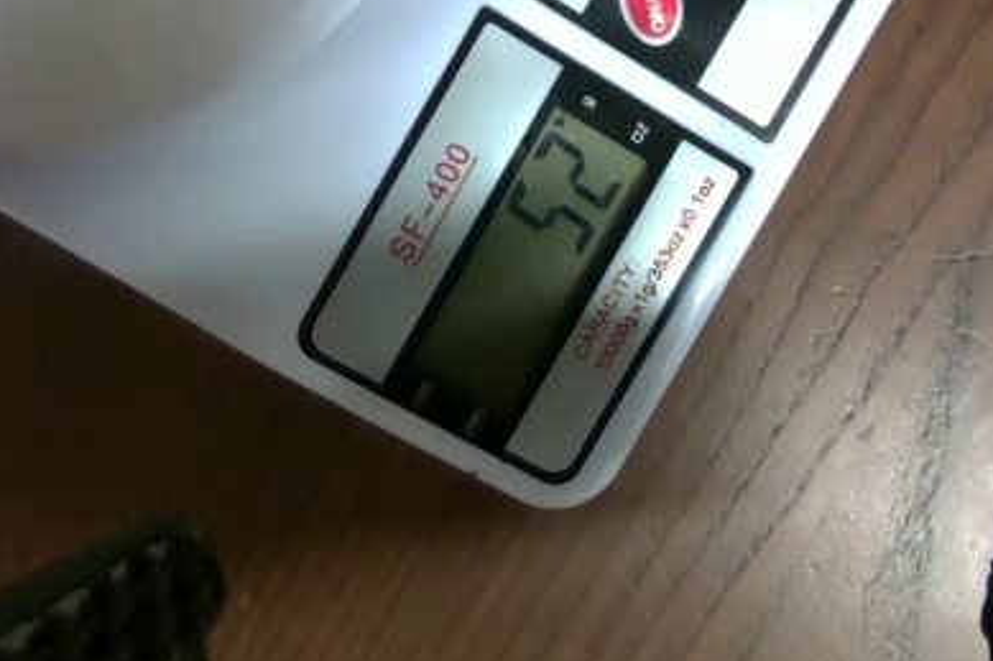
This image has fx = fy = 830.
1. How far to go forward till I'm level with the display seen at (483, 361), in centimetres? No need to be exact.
6 cm
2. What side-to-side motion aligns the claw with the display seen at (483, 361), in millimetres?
left: 22 mm
